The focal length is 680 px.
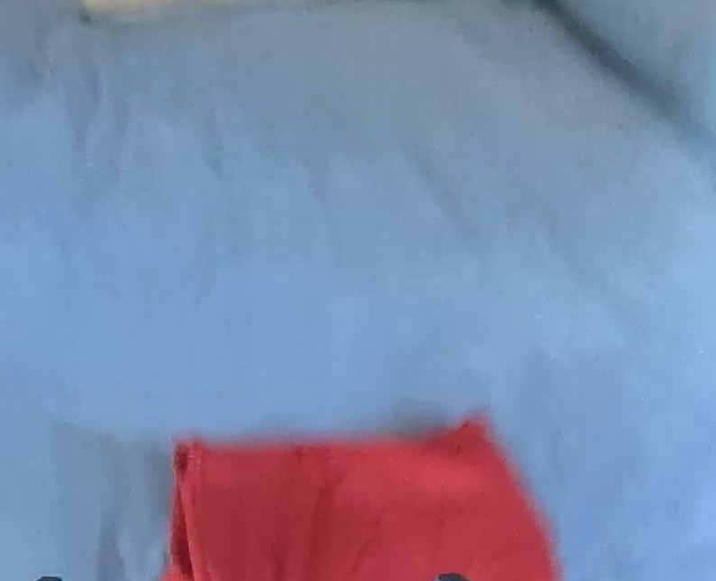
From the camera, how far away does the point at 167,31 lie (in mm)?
1028

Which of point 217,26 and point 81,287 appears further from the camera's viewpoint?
point 217,26

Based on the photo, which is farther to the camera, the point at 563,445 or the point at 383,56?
the point at 383,56

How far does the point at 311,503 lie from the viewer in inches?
16.13

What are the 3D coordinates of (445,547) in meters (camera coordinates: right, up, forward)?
(0.058, -0.159, 0.400)

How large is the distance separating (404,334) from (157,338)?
198mm

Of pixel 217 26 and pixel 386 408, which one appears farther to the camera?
pixel 217 26

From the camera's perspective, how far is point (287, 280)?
585 millimetres

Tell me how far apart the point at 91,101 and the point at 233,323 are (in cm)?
46.6

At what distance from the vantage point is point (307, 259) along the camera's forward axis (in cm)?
61.0

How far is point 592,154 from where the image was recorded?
0.83 meters

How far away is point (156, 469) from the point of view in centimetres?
42.7

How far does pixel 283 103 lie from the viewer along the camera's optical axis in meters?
0.85

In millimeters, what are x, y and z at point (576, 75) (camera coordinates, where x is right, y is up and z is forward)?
(363, 363, 1037)

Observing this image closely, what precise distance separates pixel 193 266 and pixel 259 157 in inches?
7.96

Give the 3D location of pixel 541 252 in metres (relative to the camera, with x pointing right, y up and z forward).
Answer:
(0.183, 0.043, 0.658)

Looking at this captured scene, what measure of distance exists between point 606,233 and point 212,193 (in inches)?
16.40

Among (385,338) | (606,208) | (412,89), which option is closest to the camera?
(385,338)

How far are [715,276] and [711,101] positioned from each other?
1.187 ft

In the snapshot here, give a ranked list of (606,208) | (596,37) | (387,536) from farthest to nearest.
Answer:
(596,37)
(606,208)
(387,536)

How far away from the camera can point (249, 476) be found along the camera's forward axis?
416 mm

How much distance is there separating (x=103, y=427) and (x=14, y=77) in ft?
2.18

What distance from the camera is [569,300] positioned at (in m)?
0.61
